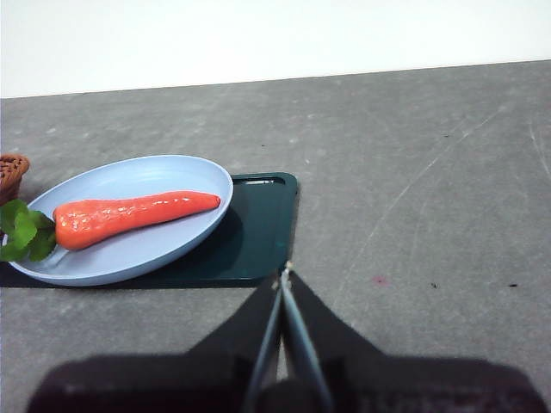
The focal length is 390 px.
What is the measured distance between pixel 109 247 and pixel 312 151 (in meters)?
0.253

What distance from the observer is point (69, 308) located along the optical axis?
0.296 metres

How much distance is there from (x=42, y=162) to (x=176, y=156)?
0.809 ft

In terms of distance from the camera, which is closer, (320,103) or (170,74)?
(320,103)

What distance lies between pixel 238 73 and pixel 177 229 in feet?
1.594

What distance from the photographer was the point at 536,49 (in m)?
0.661

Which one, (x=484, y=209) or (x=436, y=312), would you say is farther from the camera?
(x=484, y=209)

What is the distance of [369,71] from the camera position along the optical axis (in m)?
0.720

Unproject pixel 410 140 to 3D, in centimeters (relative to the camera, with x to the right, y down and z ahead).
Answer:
(15.5, -7.8, 47.1)

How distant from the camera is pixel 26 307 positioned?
0.302 meters

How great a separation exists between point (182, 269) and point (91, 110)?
52.5 centimetres

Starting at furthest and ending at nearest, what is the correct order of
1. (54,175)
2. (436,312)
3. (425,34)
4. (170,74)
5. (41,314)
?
1. (170,74)
2. (425,34)
3. (54,175)
4. (41,314)
5. (436,312)

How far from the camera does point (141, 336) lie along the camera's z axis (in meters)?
0.266

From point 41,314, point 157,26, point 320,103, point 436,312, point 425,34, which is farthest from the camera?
point 157,26

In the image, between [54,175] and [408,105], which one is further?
[408,105]

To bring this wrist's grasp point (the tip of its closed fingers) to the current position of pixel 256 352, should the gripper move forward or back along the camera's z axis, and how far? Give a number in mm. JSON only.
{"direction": "back", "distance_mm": 44}

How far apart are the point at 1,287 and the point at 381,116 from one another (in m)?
0.474

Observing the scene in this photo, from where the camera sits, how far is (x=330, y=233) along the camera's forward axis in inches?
13.32

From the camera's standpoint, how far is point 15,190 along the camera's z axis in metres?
0.381

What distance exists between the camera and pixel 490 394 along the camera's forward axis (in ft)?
0.172

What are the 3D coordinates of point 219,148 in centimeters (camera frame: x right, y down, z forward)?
(-8.4, -7.5, 51.4)

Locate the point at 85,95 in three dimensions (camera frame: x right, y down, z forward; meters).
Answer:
(-0.403, -0.226, 0.800)

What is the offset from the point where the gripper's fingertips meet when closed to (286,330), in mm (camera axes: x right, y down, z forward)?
(0, 7, -10)

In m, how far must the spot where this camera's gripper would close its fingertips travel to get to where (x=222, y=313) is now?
0.166

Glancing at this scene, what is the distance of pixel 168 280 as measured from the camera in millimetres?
299

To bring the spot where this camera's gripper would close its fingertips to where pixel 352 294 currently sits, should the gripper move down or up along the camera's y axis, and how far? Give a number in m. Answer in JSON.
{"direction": "down", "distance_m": 0.034}

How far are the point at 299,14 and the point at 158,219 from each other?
1.640ft
